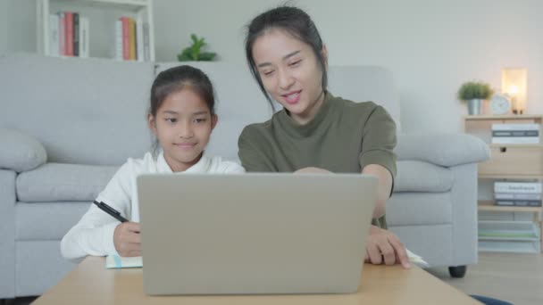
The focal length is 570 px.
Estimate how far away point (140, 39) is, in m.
3.404
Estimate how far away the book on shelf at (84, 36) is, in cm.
326.4
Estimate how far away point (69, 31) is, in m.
3.219
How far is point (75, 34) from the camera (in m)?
3.244
